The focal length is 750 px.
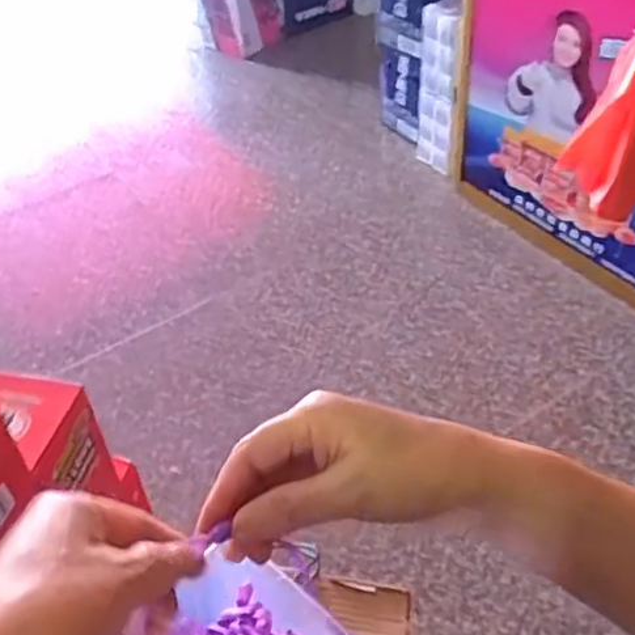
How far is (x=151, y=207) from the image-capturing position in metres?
1.985

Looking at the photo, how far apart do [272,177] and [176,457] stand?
36.58 inches

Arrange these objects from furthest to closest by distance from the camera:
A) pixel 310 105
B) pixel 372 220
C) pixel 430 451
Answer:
pixel 310 105
pixel 372 220
pixel 430 451

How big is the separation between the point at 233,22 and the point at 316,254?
1.237 m

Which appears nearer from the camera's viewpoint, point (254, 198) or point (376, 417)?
point (376, 417)

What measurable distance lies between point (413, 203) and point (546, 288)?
1.443 feet

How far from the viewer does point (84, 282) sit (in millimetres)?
1751

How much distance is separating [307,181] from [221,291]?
48.4 centimetres

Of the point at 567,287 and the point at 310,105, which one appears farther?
the point at 310,105

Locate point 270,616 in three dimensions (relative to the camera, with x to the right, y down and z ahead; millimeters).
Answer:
(-47, 291, 741)

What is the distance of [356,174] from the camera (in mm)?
2004

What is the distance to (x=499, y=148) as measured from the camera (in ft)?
5.570

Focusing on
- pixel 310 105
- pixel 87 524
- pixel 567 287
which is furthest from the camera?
pixel 310 105

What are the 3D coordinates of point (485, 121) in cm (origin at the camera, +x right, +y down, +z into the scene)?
(37.2, -43.9, 167.4)

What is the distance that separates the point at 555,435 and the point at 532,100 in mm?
683

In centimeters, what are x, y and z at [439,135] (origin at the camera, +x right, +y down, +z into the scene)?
(32.0, -48.1, 197.5)

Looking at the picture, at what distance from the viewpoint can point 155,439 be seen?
1377 millimetres

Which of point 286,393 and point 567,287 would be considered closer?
point 286,393

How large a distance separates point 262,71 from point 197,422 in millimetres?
1649

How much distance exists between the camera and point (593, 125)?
1301 millimetres

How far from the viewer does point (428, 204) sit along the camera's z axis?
192.1 centimetres

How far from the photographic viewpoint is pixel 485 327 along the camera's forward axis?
1.554 meters

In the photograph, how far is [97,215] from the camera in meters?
1.972
